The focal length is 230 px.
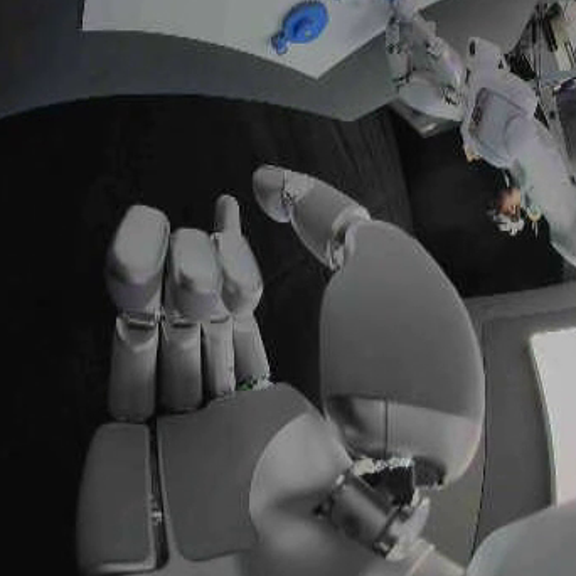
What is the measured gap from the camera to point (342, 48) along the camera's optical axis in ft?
0.941

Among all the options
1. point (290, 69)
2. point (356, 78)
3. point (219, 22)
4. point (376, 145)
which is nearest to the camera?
point (219, 22)

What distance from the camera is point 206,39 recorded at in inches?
7.38

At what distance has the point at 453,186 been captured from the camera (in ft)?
6.876

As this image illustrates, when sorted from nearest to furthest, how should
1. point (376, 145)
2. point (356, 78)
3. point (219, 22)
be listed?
point (219, 22), point (356, 78), point (376, 145)

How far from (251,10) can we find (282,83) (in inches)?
7.90

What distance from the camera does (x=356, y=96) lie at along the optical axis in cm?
53.8

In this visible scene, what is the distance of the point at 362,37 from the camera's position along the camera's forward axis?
0.881 ft

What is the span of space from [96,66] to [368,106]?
2.479ft

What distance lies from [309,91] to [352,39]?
0.172 metres

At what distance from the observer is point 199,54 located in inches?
8.19

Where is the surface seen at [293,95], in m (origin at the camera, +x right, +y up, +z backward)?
(0.018, 0.334, -0.423)

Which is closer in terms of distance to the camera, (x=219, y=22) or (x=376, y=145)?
(x=219, y=22)

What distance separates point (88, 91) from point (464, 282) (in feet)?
11.219

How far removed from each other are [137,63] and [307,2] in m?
0.208

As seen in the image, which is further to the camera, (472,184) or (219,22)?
(472,184)

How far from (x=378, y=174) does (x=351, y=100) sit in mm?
1432

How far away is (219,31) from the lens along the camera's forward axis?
0.183m

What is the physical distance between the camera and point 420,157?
2195 millimetres

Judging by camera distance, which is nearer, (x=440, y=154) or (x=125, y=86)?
(x=125, y=86)

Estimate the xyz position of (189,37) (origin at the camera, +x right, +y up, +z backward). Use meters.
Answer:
(-0.107, 0.221, -0.174)

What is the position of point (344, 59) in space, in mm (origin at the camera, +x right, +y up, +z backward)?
(114, 339, -335)

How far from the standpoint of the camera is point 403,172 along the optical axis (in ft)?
7.806
